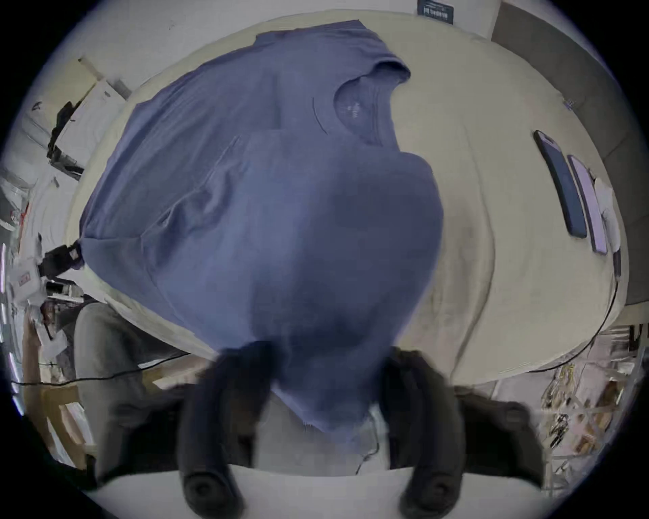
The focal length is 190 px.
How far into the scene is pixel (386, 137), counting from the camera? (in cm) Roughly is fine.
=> roughly 13 cm
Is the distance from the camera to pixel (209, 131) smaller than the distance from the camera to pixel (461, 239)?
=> no
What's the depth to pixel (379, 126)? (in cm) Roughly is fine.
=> roughly 13 cm
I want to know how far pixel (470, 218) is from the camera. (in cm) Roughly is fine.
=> roughly 11 cm
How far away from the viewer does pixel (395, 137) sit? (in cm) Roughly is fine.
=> roughly 13 cm
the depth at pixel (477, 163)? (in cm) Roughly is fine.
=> roughly 12 cm
